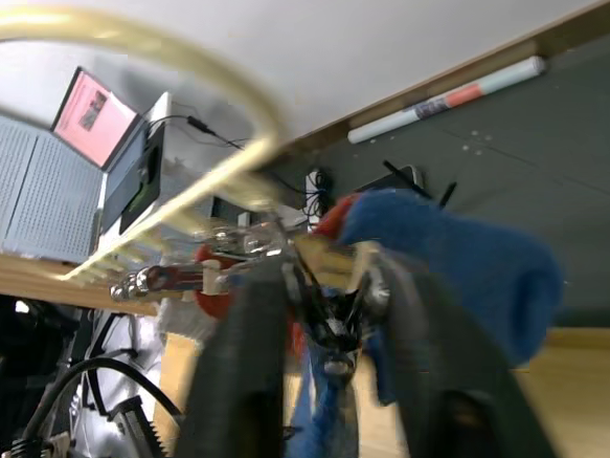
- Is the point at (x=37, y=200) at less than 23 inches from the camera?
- no
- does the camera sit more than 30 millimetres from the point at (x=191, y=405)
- yes
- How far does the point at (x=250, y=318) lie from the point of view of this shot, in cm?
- Roughly 7.6 centimetres from the viewpoint.
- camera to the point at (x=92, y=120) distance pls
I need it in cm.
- 121.4 centimetres from the camera.
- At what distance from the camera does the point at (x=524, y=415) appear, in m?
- About 0.063 metres from the camera.
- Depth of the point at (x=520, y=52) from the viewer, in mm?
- I'd estimate 1016 millimetres.
